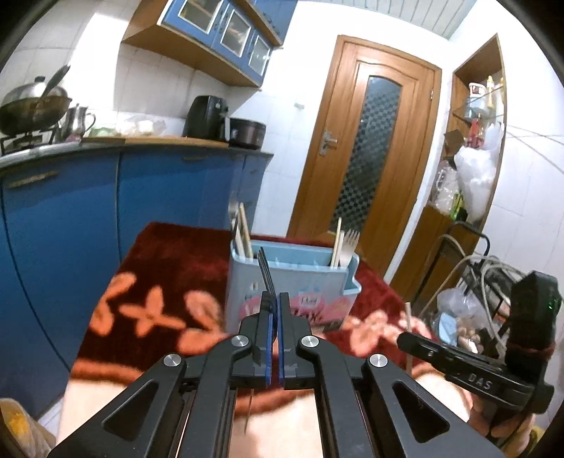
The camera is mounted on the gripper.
In the real scene, the surface at column 93, row 283 and the surface at column 169, row 359 are separated by seven hundred six millimetres, point to point.
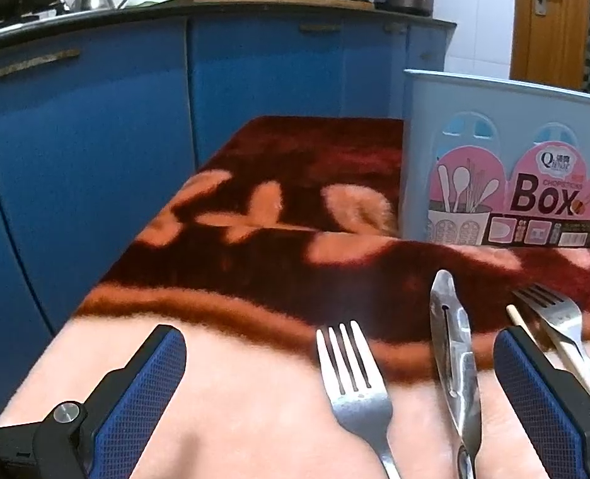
In the real scene, the surface at column 314, row 444 and the surface at column 567, row 341 are separated by one hundred twenty-six millimetres, point to point.
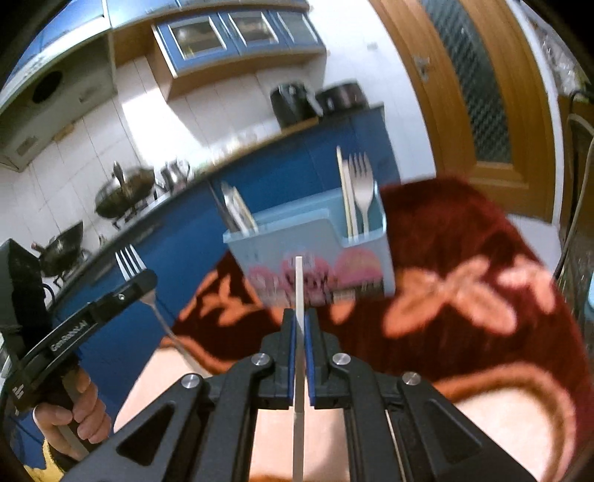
In the real scene, the surface at column 339, row 82 and the surface at column 282, row 69 are separated by four hundred twenty-nine millimetres, point to point.
